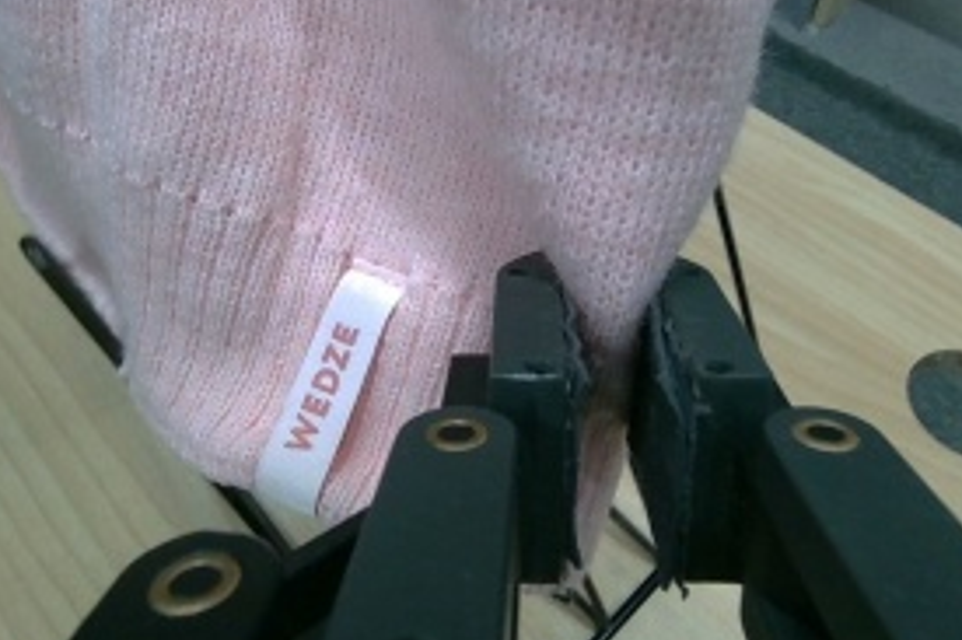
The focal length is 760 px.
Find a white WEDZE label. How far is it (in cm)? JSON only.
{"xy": [302, 449], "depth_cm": 13.9}
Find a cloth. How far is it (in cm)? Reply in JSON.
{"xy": [306, 61], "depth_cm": 11.8}
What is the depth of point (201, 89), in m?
0.12
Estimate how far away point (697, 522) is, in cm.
8.2
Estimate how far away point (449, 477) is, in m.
0.07
